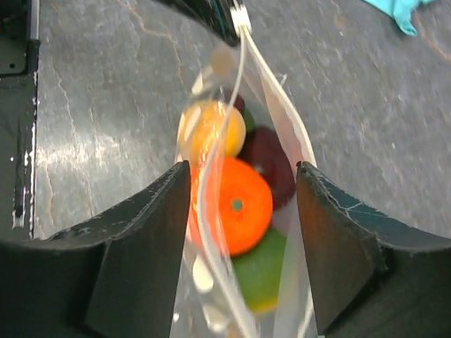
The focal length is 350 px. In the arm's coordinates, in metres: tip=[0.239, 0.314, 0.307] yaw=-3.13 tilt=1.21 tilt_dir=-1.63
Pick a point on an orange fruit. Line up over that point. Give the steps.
Orange fruit: pixel (234, 206)
Going straight down, the gripper lands at: (213, 196)
Offset right in the image ≈ 0.017 m
Offset up in the image ≈ -0.006 m
Image right, in the arm's axes = (cos(yaw), sin(yaw)) = (cos(-3.13), sin(-3.13)) = (-1.000, -0.012)
Image up, in the arm's axes = (-sin(yaw), cos(yaw)) = (0.012, -1.000)
Move = offset right × image right + offset up × image up = 0.017 × (-1.000, -0.012) + (-0.006) × (0.012, -1.000) = (-0.017, 0.006) m
Target = tip + move = (0.239, 0.314) + (-0.017, 0.006) = (0.222, 0.320) m
Length of the move = √((-0.017)² + 0.006²) = 0.018 m
Already lined up (within 0.02 m)? 0.018 < 0.02, so yes
